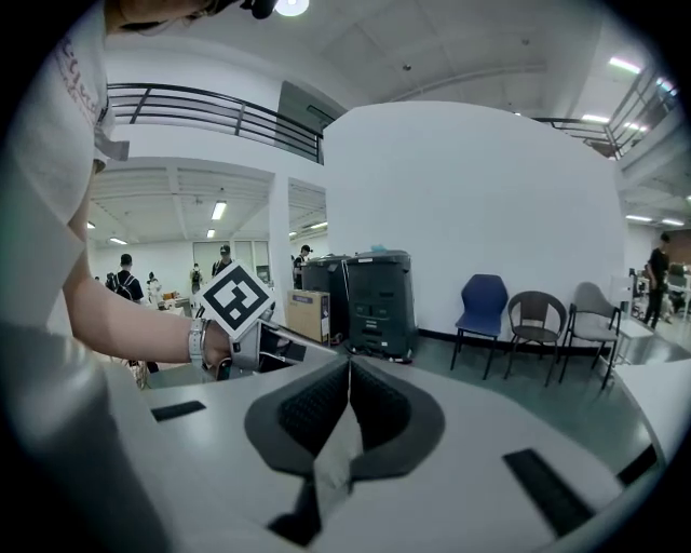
> Locate a white wall with one point. If something is missing from the image, reply 'not visible'.
(465, 196)
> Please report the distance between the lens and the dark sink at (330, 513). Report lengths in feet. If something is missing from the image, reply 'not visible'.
not visible
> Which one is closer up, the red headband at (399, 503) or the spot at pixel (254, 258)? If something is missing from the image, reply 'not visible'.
not visible
